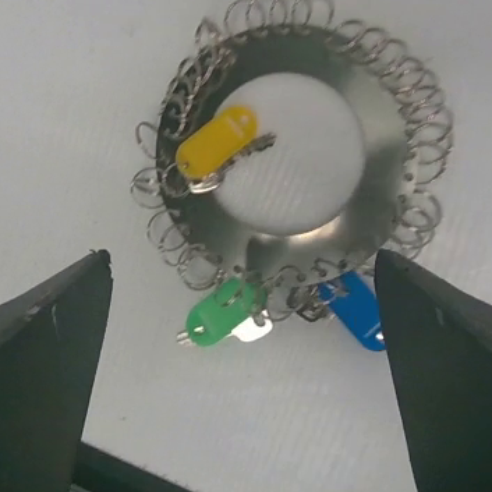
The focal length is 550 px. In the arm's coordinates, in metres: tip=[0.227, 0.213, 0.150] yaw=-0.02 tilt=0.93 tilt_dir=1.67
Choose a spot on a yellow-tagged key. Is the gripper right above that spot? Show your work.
Yellow-tagged key: pixel (212, 145)
Where the gripper would land: (290, 244)
Error right in the picture ≈ -0.040 m
Error up in the picture ≈ 0.052 m
Picture right, in the arm's axes = (cos(yaw), sin(yaw)) = (cos(-0.02), sin(-0.02)) = (1.000, -0.020)
Picture up, in the arm's axes = (-sin(yaw), cos(yaw)) = (0.020, 1.000)
Move = error right × picture right + error up × picture up = -0.040 × (1.000, -0.020) + 0.052 × (0.020, 1.000) = (-0.039, 0.053) m
Target = tip + move = (0.227, 0.213) + (-0.039, 0.053) = (0.188, 0.266) m
Distance to move = √((-0.039)² + 0.053²) = 0.066 m
Lined up (within 0.02 m)? 0.066 ≥ 0.02, so no
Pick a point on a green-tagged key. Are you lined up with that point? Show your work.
Green-tagged key: pixel (222, 311)
Where the gripper would land: (290, 244)
Error right in the picture ≈ -0.036 m
Error up in the picture ≈ -0.036 m
Picture right, in the arm's axes = (cos(yaw), sin(yaw)) = (cos(-0.02), sin(-0.02)) = (1.000, -0.020)
Picture up, in the arm's axes = (-sin(yaw), cos(yaw)) = (0.020, 1.000)
Move = error right × picture right + error up × picture up = -0.036 × (1.000, -0.020) + (-0.036) × (0.020, 1.000) = (-0.037, -0.035) m
Target = tip + move = (0.227, 0.213) + (-0.037, -0.035) = (0.190, 0.178) m
Distance to move = √((-0.037)² + (-0.035)²) = 0.051 m
Lined up (within 0.02 m)? 0.051 ≥ 0.02, so no
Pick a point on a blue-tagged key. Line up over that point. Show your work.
Blue-tagged key: pixel (354, 305)
Where the gripper would land: (290, 244)
Error right in the picture ≈ 0.033 m
Error up in the picture ≈ -0.031 m
Picture right, in the arm's axes = (cos(yaw), sin(yaw)) = (cos(-0.02), sin(-0.02)) = (1.000, -0.020)
Picture up, in the arm's axes = (-sin(yaw), cos(yaw)) = (0.020, 1.000)
Move = error right × picture right + error up × picture up = 0.033 × (1.000, -0.020) + (-0.031) × (0.020, 1.000) = (0.032, -0.032) m
Target = tip + move = (0.227, 0.213) + (0.032, -0.032) = (0.259, 0.181) m
Distance to move = √(0.032² + (-0.032)²) = 0.045 m
Lined up to begin with (within 0.02 m)? 0.045 ≥ 0.02, so no
